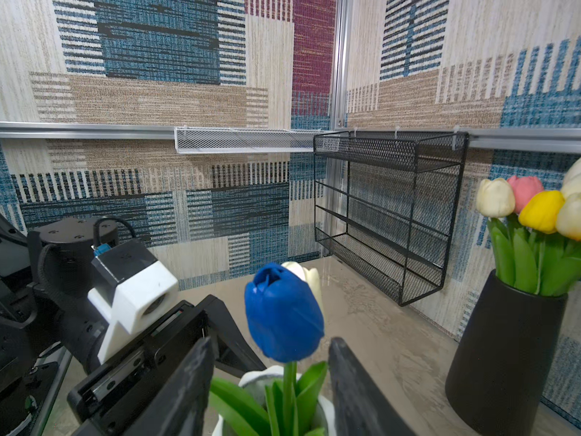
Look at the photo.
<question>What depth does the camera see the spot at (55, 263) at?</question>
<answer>18.5 cm.</answer>
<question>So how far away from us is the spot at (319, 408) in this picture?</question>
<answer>14.9 cm.</answer>
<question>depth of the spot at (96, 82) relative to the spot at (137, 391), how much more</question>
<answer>32.5 cm.</answer>
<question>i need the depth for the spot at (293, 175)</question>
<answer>79.5 cm.</answer>
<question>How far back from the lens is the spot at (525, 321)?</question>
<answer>32.1 cm.</answer>
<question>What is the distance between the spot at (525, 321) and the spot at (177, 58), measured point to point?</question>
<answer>76.7 cm.</answer>
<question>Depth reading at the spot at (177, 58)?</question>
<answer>56.2 cm.</answer>
